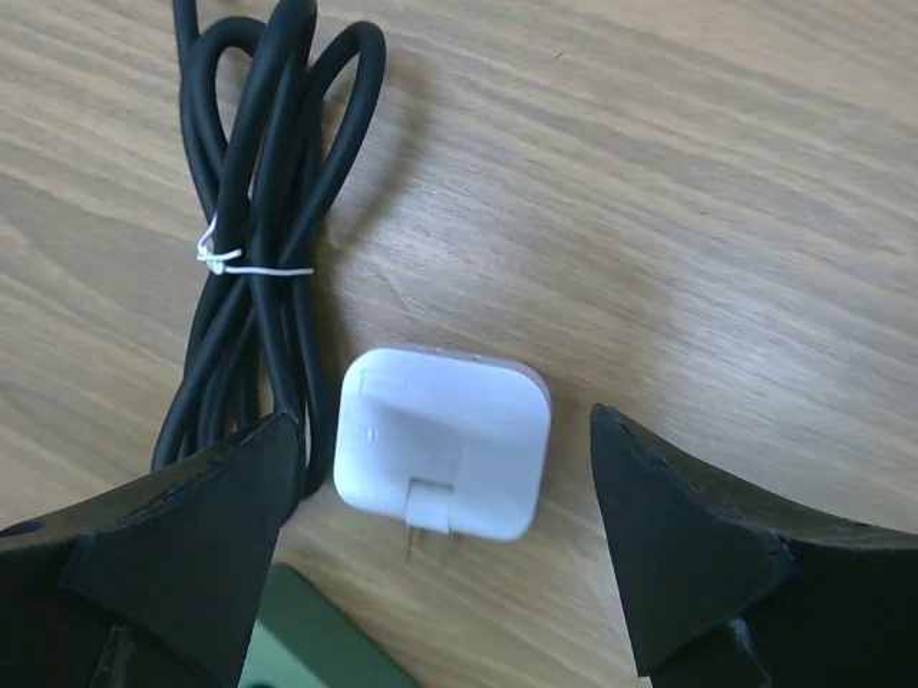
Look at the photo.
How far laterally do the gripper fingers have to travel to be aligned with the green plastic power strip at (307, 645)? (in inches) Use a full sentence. To be in line with the green plastic power strip at (307, 645), the fingertips should slide 2 inches left.
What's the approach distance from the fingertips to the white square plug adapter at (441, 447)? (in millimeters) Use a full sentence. The remaining forward travel before the fingers are even with the white square plug adapter at (441, 447) is 5 millimeters.
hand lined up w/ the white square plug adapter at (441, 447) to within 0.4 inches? Nope.
